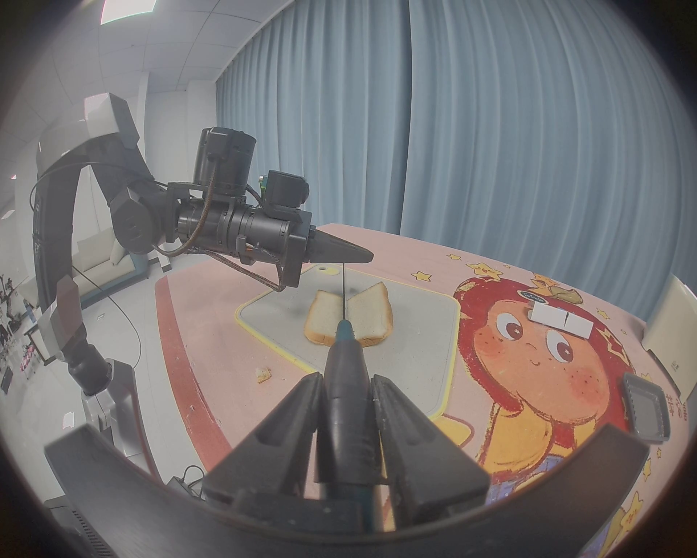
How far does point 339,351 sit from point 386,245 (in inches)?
16.34

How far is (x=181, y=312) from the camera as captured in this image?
0.718ft

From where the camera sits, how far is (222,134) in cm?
11.7

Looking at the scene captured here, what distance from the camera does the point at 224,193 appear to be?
0.14 meters

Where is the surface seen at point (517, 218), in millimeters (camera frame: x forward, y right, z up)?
(659, 776, 274)

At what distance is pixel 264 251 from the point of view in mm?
164

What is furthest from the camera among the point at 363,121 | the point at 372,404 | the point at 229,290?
the point at 363,121

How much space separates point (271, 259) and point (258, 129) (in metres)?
2.08

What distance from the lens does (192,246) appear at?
151 mm

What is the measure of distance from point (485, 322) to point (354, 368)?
0.22 metres

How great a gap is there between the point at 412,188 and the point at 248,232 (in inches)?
36.36

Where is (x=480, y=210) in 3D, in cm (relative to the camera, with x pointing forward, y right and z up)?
(75.8, 62.9, 32.3)

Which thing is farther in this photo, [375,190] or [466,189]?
[375,190]

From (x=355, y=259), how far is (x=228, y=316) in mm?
179

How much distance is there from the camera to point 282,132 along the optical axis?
1.29 metres

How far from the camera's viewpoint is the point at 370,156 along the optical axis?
96.7 cm

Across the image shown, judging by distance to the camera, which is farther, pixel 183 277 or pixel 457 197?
pixel 457 197

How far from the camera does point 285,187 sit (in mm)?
154

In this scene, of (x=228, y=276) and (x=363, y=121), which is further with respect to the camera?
(x=363, y=121)

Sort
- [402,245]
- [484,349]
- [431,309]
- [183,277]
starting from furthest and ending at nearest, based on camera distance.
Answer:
[402,245] > [183,277] > [431,309] > [484,349]

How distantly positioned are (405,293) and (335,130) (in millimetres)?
1277

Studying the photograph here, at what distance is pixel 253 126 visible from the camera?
1.48 metres

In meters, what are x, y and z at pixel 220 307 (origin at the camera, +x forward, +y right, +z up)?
(0.236, -0.180, -0.042)
